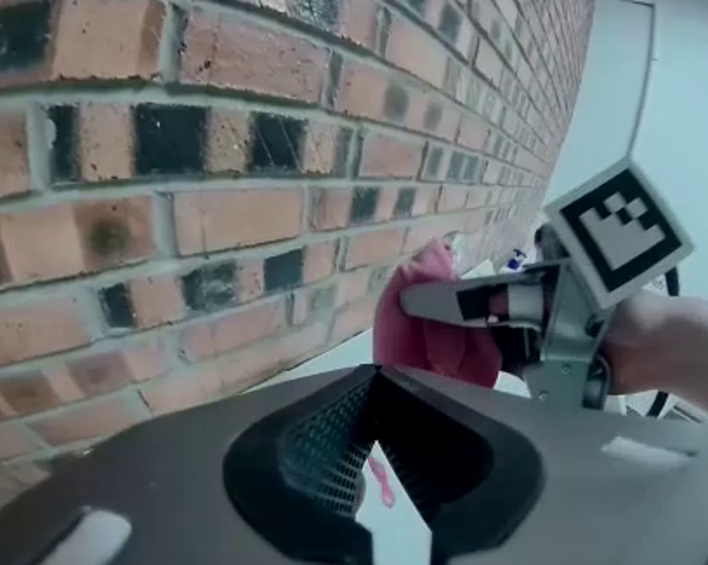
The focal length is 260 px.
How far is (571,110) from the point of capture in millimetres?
913

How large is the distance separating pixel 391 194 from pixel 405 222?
0.065m

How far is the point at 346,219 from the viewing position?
0.909 feet

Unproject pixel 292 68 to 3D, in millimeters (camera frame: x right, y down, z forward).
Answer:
(-48, -154, 151)

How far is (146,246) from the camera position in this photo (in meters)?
0.157

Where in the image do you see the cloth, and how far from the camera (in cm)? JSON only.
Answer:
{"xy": [436, 340], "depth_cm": 19.6}

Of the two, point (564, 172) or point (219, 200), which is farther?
point (564, 172)

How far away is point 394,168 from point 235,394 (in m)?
0.334

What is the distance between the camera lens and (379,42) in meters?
0.177

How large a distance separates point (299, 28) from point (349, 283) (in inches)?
11.01

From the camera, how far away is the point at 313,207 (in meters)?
0.239

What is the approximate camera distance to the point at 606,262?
3.90 inches

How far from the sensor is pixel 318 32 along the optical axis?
0.143m

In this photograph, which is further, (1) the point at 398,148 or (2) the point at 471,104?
(2) the point at 471,104

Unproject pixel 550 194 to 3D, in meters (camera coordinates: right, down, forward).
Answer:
(1.115, -0.469, 1.197)

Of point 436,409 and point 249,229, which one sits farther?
point 249,229

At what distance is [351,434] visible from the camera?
3.76 inches

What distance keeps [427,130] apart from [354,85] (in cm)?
13.6
